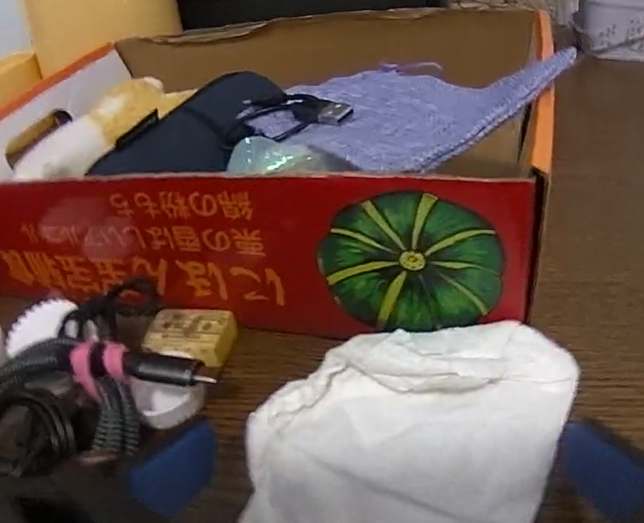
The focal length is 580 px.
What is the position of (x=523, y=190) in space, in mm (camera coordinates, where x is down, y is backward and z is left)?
(-20, -150, -54)

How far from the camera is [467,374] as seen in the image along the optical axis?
14.5 centimetres

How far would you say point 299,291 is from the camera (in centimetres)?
20.1

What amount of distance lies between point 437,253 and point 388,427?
0.198ft

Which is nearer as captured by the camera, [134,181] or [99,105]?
[134,181]

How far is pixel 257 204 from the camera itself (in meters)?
0.182

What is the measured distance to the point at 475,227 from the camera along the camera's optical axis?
0.532 feet

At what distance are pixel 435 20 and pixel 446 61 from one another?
29 mm

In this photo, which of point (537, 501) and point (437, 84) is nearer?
point (537, 501)

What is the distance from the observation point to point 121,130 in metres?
0.319

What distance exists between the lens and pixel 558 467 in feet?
0.459

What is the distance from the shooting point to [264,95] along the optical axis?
1.002 feet

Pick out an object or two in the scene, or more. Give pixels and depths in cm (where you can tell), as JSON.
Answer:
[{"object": "crumpled white cloth", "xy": [418, 441], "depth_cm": 13.0}, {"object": "coiled braided cable", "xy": [75, 402]}, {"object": "small tan case", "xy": [192, 332], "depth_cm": 21.1}]

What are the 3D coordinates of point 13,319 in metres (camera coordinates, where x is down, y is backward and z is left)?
(0.027, -0.261, 0.156)

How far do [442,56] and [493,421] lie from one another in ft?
0.930

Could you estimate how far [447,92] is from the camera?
252 mm

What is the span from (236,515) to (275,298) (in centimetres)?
7.9

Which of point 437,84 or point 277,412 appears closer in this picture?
point 277,412
